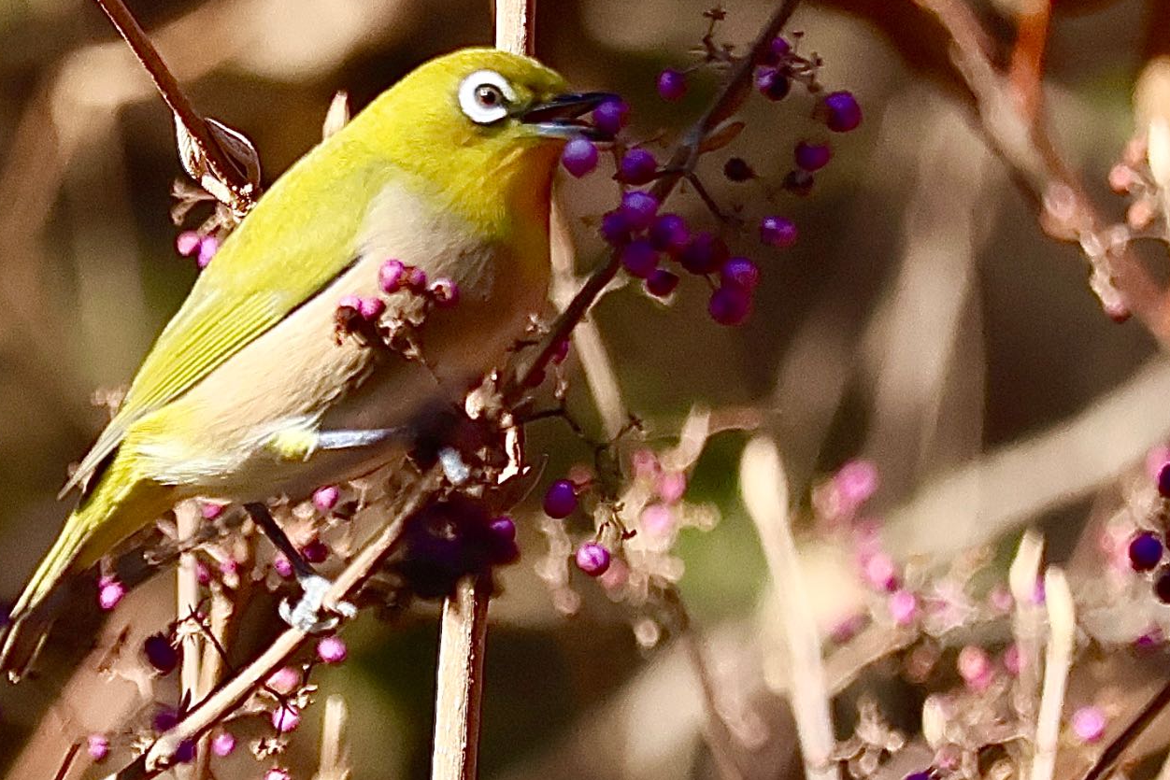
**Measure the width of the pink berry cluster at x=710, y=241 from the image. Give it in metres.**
Around 0.026 metres, I'd say.

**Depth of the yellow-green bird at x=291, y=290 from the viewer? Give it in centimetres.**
39.8 centimetres, roughly.

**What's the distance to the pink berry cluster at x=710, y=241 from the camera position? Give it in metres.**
Approximately 0.314 metres.

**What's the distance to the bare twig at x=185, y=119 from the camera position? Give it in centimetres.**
35.8 centimetres, roughly.

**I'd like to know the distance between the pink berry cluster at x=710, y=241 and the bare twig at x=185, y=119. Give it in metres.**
0.078 metres

